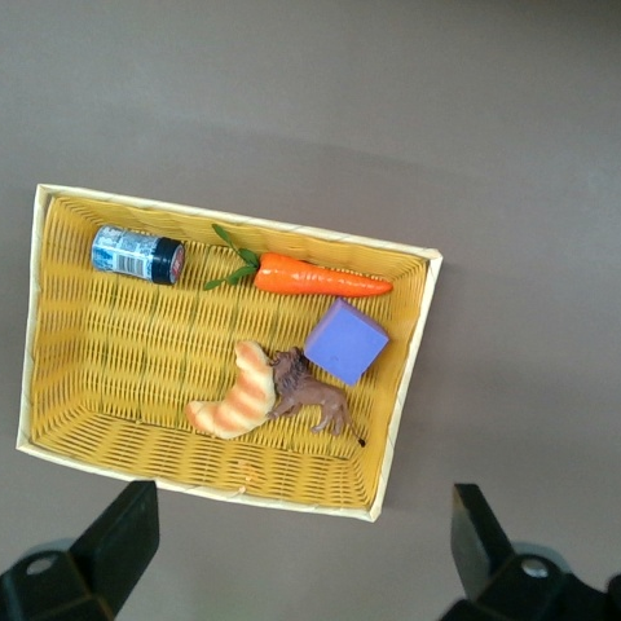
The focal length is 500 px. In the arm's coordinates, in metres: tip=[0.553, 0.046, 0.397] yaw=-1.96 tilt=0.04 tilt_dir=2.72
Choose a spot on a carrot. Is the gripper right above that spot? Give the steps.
Carrot: pixel (278, 272)
Spot straight below the gripper: (329, 320)
Error right in the image ≈ -0.052 m
Error up in the image ≈ 0.046 m
Image right, in the arm's axes = (cos(yaw), sin(yaw)) = (cos(-1.96), sin(-1.96)) = (-0.379, -0.925)
Image up, in the arm's axes = (-sin(yaw), cos(yaw)) = (0.925, -0.379)
Move = error right * image right + error up * image up = -0.052 * (-0.379, -0.925) + 0.046 * (0.925, -0.379) = (0.062, 0.031) m
New position = tip + move = (0.553, 0.046) + (0.062, 0.031) = (0.615, 0.077) m
Distance to move = sqrt(0.062^2 + 0.031^2) = 0.069 m
Lined up (within 0.02 m)? 0.069 >= 0.02, so no
